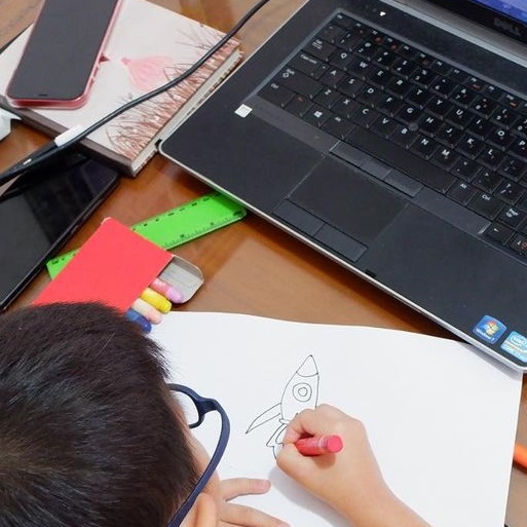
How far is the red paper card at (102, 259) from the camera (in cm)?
83.9
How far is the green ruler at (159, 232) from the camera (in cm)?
87.3
